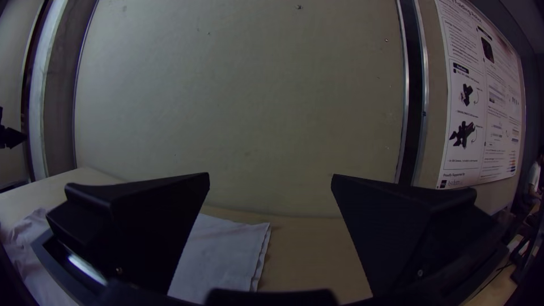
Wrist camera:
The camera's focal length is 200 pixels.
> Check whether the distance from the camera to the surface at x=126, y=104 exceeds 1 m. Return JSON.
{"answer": false}
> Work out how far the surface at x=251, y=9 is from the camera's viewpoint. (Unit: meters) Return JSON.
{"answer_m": 0.549}
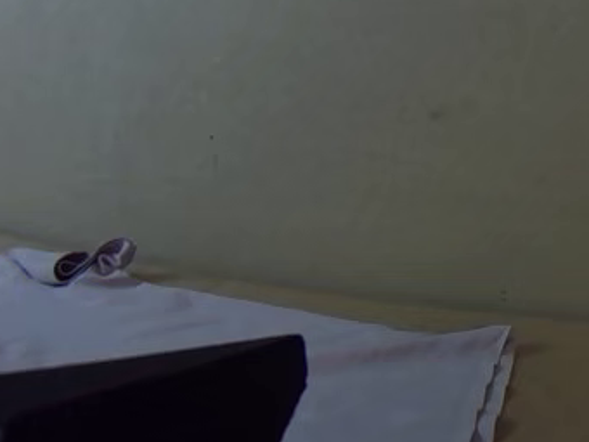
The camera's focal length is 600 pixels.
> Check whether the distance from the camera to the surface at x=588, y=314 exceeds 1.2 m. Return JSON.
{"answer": false}
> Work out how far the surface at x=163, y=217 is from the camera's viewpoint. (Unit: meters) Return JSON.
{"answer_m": 0.696}
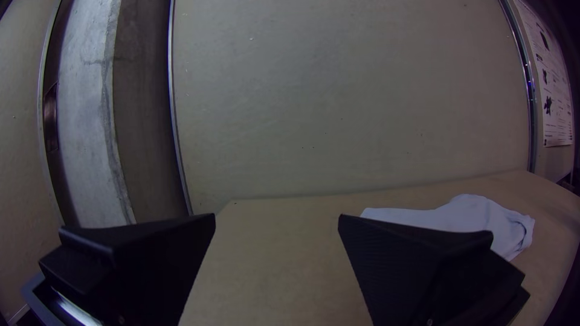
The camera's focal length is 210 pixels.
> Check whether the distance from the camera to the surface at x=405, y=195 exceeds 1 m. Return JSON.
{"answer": false}
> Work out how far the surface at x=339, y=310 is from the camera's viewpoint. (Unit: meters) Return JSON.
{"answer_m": 0.183}
